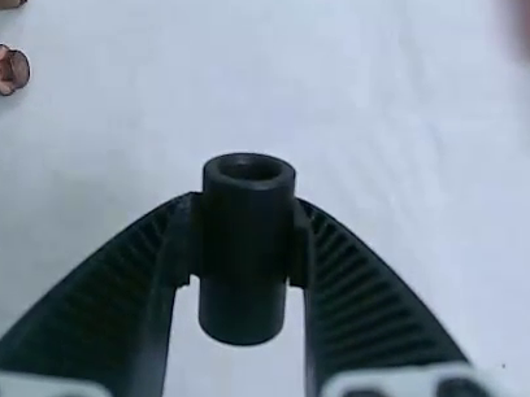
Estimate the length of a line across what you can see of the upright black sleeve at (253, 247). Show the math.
Real size ≈ 4.3 cm
Opposite edges: (253, 153), (253, 344)
Apparent size = 344 - 153 = 191 px
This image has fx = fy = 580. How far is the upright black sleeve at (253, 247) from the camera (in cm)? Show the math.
Depth = focal length · real size / apparent size = 580 · 4.3 / 191 = 13.1 cm
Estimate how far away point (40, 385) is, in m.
0.076
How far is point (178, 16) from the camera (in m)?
0.251
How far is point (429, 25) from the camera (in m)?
0.245
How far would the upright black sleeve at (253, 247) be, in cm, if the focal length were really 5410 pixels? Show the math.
Depth = focal length · real size / apparent size = 5410 · 4.3 / 191 = 121.8 cm
